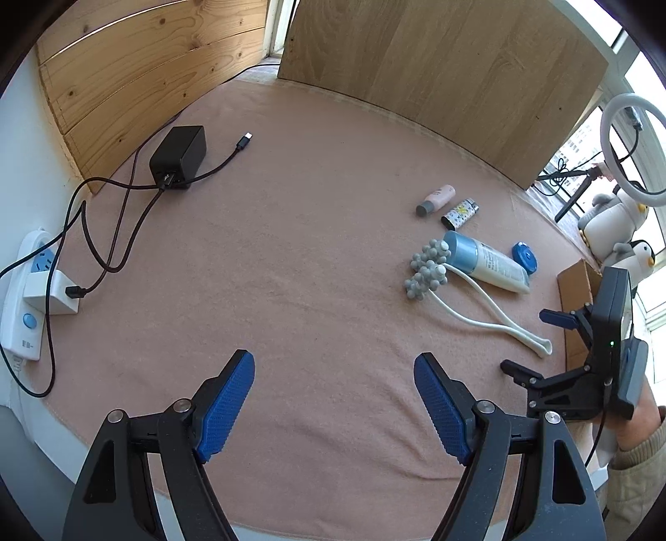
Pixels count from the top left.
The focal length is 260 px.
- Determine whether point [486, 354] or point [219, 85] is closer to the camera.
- Point [486, 354].
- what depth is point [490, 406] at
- Approximately 67 millimetres.
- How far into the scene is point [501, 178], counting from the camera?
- Approximately 394 millimetres.
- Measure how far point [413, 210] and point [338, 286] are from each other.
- Approximately 137 millimetres.
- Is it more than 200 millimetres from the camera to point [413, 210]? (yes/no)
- Yes.
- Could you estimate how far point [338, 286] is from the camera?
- Approximately 216 millimetres.
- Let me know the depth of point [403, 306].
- Approximately 223 millimetres.
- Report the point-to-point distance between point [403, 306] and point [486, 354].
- Approximately 111 millimetres.
